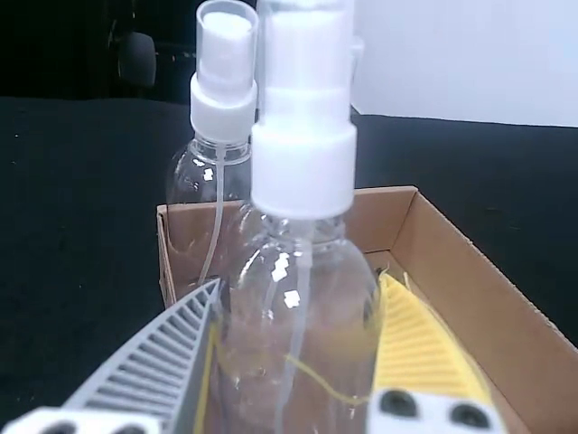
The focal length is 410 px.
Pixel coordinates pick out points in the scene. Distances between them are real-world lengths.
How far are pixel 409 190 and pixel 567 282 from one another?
6.91 inches

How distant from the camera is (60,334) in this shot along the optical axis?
19.9 cm

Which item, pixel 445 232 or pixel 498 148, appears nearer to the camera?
pixel 445 232

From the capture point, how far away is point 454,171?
1.405ft

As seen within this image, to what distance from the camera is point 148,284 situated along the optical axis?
0.232 m

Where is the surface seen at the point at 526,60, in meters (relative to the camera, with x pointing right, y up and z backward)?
(0.449, 0.273, -0.743)

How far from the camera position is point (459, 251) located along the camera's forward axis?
228mm

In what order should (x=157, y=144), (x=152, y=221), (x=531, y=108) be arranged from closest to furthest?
(x=152, y=221)
(x=157, y=144)
(x=531, y=108)

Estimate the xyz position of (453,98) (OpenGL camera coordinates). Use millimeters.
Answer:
(389, 251, -912)

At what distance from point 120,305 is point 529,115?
0.783m

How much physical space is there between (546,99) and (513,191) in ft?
1.332

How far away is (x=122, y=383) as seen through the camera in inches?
3.21

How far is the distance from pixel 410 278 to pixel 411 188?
0.058 meters

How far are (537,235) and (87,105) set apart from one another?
42.3 cm

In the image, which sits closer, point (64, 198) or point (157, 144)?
point (64, 198)

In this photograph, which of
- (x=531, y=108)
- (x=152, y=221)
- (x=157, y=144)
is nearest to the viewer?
(x=152, y=221)

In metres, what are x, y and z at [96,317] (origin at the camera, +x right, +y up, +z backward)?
(-0.092, -0.054, -0.209)

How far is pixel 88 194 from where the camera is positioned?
0.285 meters

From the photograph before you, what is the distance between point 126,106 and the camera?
39.4cm

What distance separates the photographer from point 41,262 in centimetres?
23.1

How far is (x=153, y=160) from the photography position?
1.097 ft

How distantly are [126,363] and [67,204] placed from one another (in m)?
0.219
